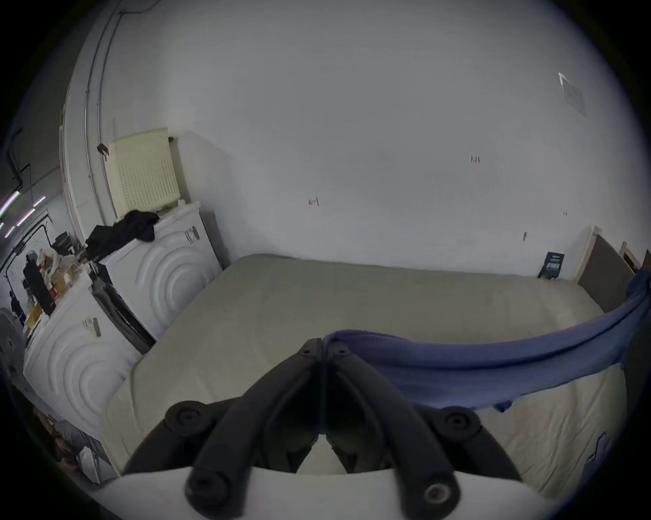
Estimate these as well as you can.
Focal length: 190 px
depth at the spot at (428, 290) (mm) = 628
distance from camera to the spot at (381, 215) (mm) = 735
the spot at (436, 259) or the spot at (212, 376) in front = spot at (212, 376)
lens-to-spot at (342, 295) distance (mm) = 665
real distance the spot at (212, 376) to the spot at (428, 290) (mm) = 751
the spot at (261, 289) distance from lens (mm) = 718
